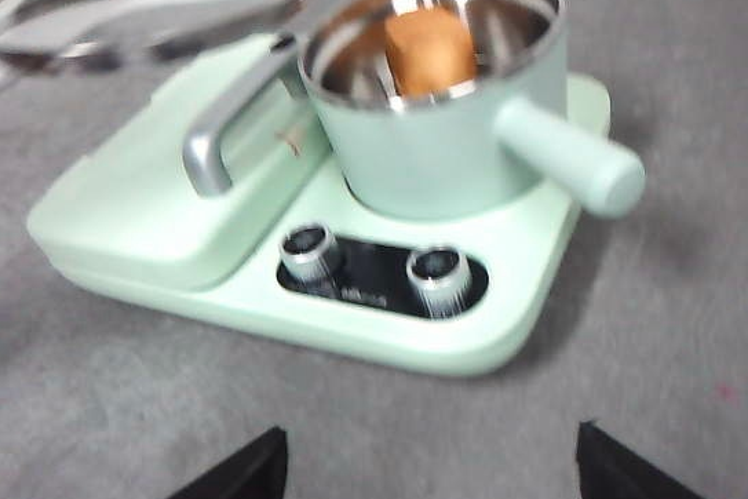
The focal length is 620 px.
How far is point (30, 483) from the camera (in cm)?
38.8
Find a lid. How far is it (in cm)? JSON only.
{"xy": [124, 215], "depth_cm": 39.8}
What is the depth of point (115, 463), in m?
0.383
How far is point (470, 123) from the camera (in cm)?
32.8
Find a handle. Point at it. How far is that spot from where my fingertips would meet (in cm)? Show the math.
Where the fingertips would meet: at (433, 446), depth ≈ 12.3 cm
Handle: at (602, 174), depth ≈ 28.0 cm
Forward = object depth − fingertip depth = 28.0 − 12.3 = 15.7 cm
Right of the fingertips ≈ 7.7 cm
Down from the fingertips ≈ -8.5 cm
Straight-line distance = √(forward² + right² + down²) = √(15.7² + 7.7² + (-8.5)²) = 19.4 cm
